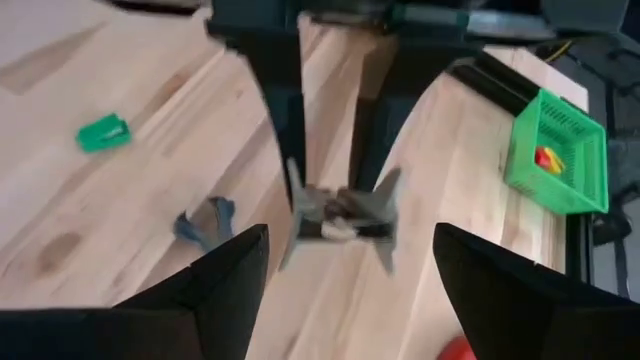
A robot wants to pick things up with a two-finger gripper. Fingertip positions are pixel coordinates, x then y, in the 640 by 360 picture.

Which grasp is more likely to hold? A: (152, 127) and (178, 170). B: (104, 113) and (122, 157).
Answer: B

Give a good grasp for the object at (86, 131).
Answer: [[96, 115], [115, 160]]

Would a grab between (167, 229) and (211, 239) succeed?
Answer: No

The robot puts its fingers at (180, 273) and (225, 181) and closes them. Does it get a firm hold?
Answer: Yes

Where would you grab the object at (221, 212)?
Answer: [[181, 267], [233, 187]]

